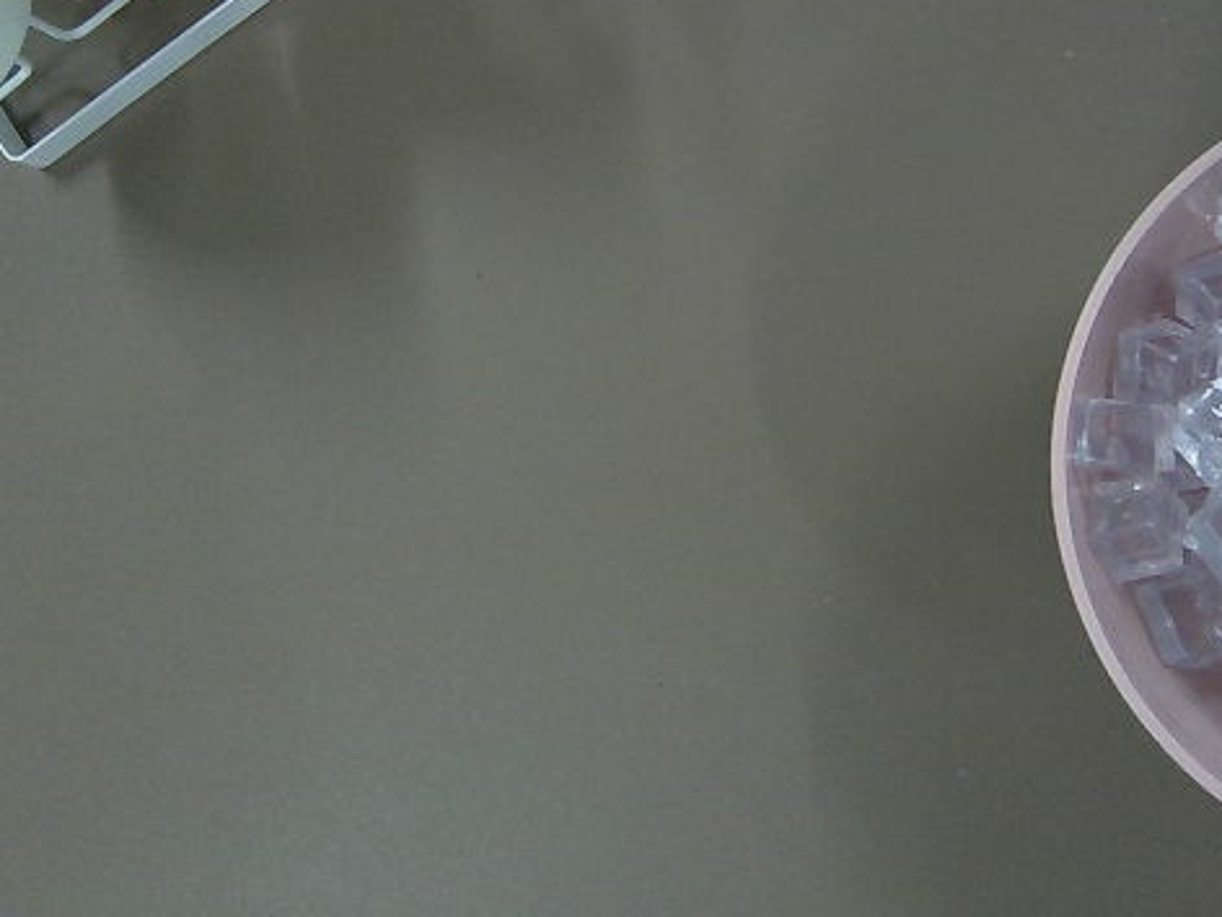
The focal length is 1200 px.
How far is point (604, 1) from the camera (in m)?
0.418
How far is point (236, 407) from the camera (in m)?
0.424
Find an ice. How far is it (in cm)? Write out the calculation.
Location: (1187, 607)
Endpoints: (1175, 573), (1211, 665)
Apparent span = √((1211 − 1175)² + (665 − 573)²) = 99 px
Real span ≈ 2.8 cm
Depth = focal length × real span ÷ apparent span = 1200 × 2.8 ÷ 99 = 33.9 cm
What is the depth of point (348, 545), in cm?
41.7
